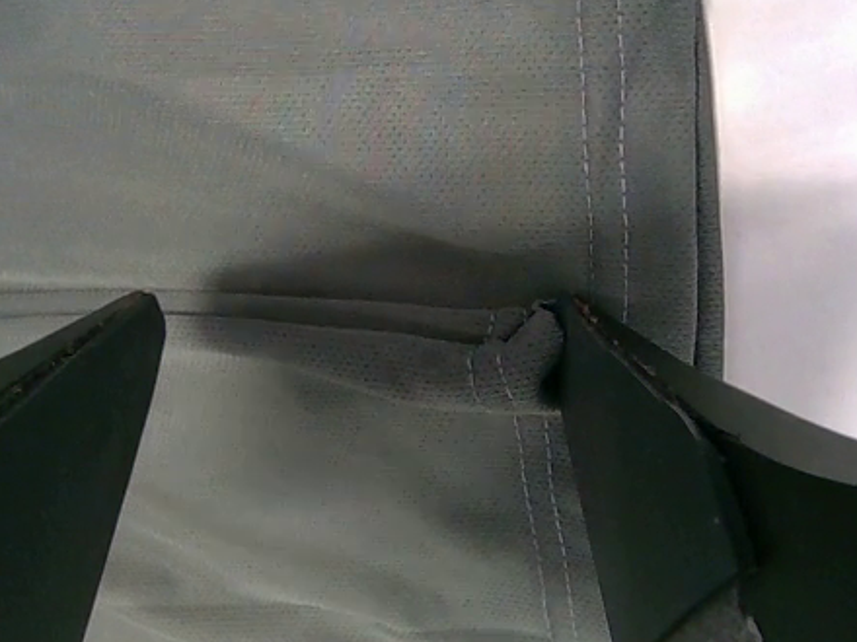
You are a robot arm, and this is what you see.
Only counting the approach direction, the fabric at 302,43 is forward of the fingertip plane by 3.8 cm.
Measured sideways from the fingers, the position of the fabric at 302,43 is 1.0 cm to the left.
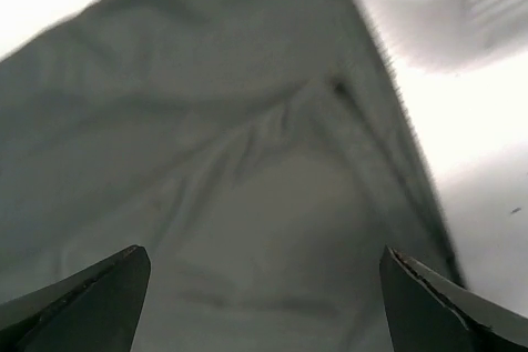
Only counting the approach direction, the fabric at 209,120 is forward of the fingertip plane by 13.4 cm.
Measured sideways from the fingers, the position of the fabric at 209,120 is 4.0 cm to the left.
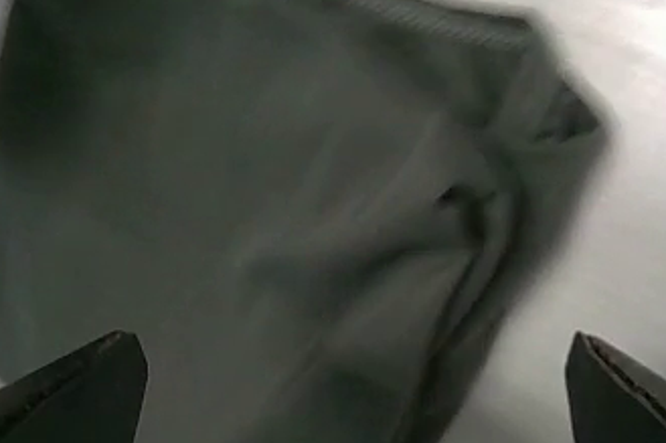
Only counting the approach direction, the fabric at 272,162 is forward of the fingertip plane by 9.9 cm.
Measured sideways from the fingers, the position of the fabric at 272,162 is 3.0 cm to the left.
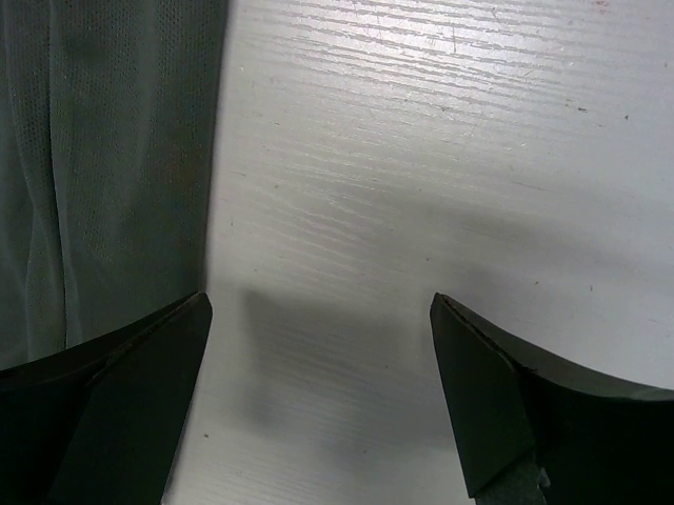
Only counting the approach direction, the fabric at 108,83 is forward of the fingertip plane by 7.1 cm.
Measured sideways from the fingers, the position of the fabric at 108,83 is 8.3 cm to the left.
